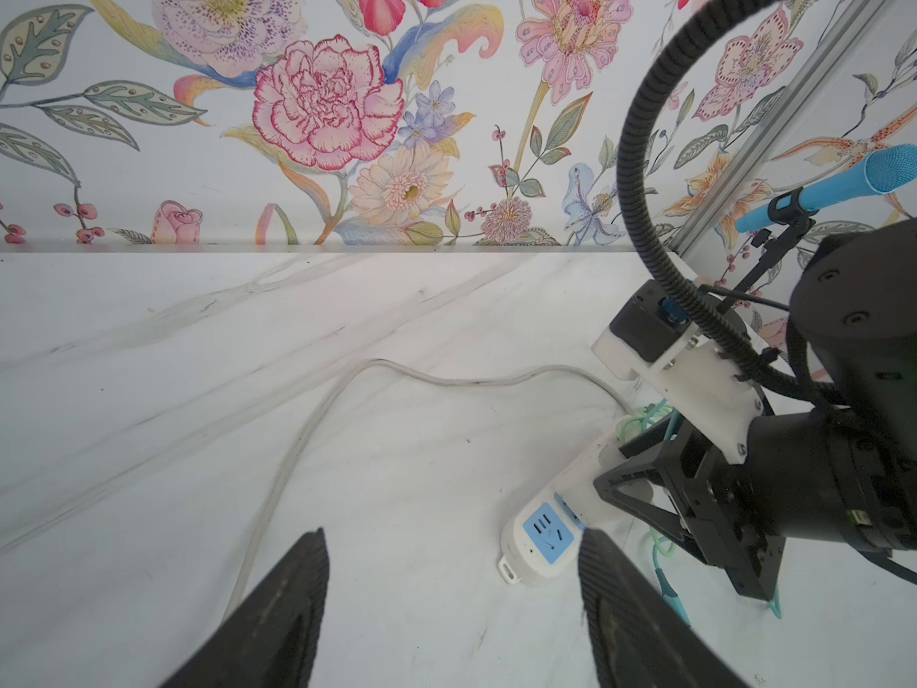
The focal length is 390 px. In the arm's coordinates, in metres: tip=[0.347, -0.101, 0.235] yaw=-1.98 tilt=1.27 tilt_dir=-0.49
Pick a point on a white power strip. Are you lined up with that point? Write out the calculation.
White power strip: pixel (539, 540)
Spot straight below the gripper: (360, 675)
Gap right in the image ≈ 0.123 m
Gap up in the image ≈ 0.078 m
Image right, in the arm's axes = (cos(yaw), sin(yaw)) = (cos(-1.98), sin(-1.98)) = (-0.398, -0.917)
Image up, in the arm's axes = (-sin(yaw), cos(yaw)) = (0.917, -0.398)
Move = gap right * image right + gap up * image up = 0.123 * (-0.398, -0.917) + 0.078 * (0.917, -0.398) = (0.023, -0.144) m
New position = tip + move = (0.347, -0.101) + (0.023, -0.144) = (0.370, -0.245) m
Length of the move = sqrt(0.023^2 + (-0.144)^2) = 0.146 m
Lined up (within 0.02 m)? 0.146 >= 0.02, so no
